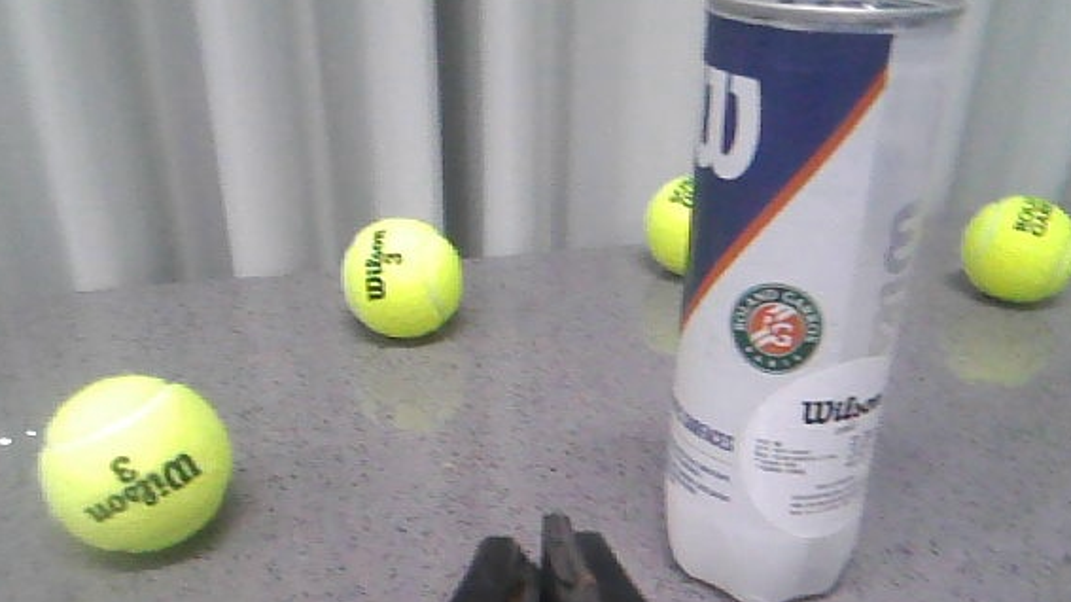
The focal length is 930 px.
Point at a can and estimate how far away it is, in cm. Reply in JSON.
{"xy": [824, 67], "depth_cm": 25.4}
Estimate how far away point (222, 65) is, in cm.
56.7
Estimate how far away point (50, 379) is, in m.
0.49
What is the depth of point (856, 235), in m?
0.28
